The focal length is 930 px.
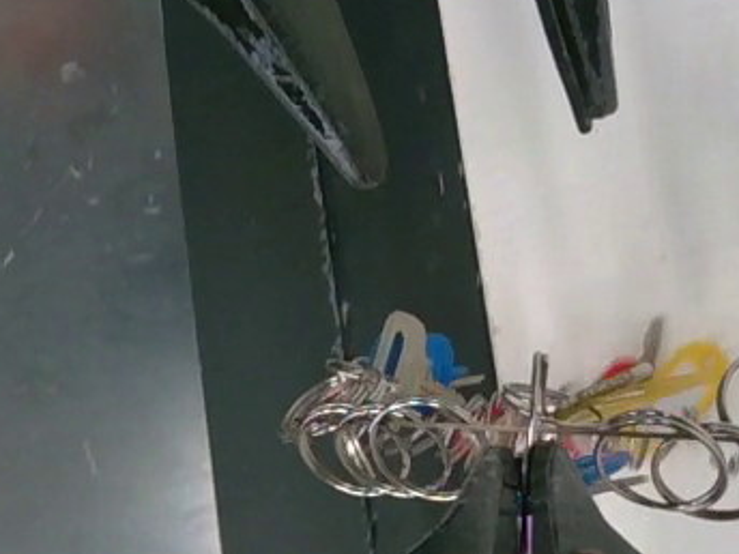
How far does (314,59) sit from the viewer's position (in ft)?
0.489

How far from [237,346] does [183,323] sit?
2.9cm

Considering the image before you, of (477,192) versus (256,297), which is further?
(256,297)

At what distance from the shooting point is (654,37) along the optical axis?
1.123ft

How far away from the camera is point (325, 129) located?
0.152 metres

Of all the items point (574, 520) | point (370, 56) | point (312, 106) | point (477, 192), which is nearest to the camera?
point (574, 520)

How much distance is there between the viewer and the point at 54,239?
44.8 cm

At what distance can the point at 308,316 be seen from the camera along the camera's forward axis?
1.269ft

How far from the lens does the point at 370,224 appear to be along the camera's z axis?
38.2cm

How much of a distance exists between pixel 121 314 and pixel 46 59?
0.129 meters

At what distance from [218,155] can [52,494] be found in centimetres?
16.5

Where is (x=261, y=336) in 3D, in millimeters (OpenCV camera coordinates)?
(-43, 25, 395)

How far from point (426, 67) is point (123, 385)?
0.615 ft

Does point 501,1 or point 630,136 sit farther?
point 501,1

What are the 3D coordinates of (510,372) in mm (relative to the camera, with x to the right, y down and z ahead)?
(54, 36, 346)

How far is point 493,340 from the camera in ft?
1.152

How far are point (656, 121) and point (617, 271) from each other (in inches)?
2.28

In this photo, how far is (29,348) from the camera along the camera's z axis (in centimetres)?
44.6

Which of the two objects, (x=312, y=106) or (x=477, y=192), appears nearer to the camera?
(x=312, y=106)

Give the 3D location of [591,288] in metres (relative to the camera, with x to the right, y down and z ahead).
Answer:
(0.083, 0.004, 0.337)

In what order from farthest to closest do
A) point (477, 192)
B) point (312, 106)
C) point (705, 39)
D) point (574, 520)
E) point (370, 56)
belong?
point (370, 56) > point (477, 192) > point (705, 39) > point (312, 106) > point (574, 520)

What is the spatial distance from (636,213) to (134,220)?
22.1 centimetres

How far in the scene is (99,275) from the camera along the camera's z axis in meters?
0.435
